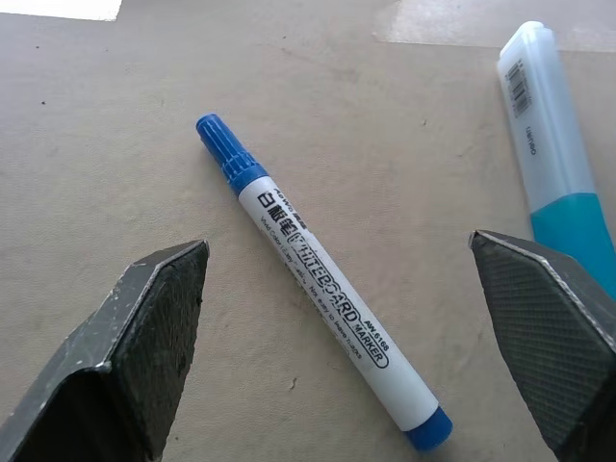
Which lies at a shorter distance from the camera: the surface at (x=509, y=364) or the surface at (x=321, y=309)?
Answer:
The surface at (x=509, y=364).
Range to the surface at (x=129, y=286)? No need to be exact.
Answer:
0.07 meters.
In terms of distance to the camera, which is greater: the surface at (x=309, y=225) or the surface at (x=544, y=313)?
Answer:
The surface at (x=309, y=225).
